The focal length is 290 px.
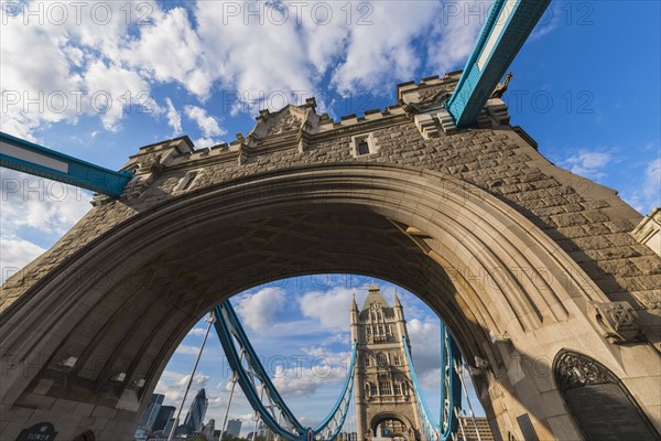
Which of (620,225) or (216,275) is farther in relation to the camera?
(216,275)

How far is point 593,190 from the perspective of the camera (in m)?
5.30

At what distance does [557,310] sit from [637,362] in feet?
3.00

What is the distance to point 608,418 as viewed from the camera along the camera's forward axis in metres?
3.54

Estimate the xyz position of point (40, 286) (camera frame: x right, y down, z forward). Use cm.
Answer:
(-691, 156, 689)

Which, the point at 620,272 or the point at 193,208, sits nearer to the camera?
the point at 620,272

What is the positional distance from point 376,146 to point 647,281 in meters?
5.85

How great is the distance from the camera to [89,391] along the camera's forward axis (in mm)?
7926

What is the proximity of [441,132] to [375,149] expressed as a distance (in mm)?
1772

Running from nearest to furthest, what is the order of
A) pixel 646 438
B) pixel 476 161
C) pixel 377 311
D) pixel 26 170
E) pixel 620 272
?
pixel 646 438, pixel 620 272, pixel 476 161, pixel 26 170, pixel 377 311

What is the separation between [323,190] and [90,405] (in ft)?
28.2

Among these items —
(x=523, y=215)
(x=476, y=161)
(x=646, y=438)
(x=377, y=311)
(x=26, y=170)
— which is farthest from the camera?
(x=377, y=311)

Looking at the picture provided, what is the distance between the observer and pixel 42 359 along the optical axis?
6.21 m

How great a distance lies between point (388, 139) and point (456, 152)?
6.34ft

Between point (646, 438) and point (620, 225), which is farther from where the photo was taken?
point (620, 225)

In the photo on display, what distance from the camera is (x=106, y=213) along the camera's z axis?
29.6ft

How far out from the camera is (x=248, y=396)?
24.6m

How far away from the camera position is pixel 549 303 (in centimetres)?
434

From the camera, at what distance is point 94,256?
745 centimetres

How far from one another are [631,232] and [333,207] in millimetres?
5560

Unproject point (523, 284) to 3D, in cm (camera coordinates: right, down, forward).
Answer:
(314, 105, 470)

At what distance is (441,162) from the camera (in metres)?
6.85

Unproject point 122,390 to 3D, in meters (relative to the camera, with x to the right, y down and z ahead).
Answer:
(-6.29, 5.15, 8.77)
